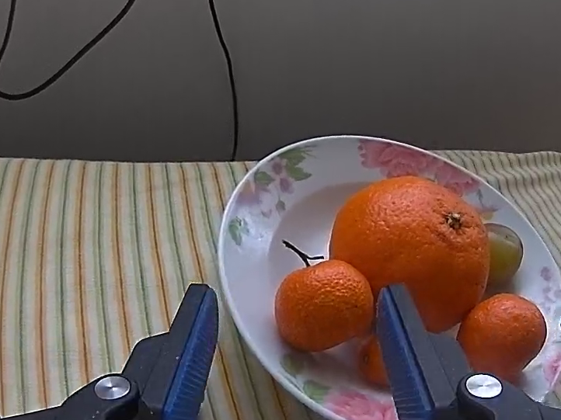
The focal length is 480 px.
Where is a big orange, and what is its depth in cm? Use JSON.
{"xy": [408, 230], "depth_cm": 18.6}
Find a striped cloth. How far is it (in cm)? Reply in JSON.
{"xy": [11, 286], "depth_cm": 18.3}
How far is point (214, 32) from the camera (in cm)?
37.9
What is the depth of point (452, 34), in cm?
45.3
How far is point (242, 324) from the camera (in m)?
0.169
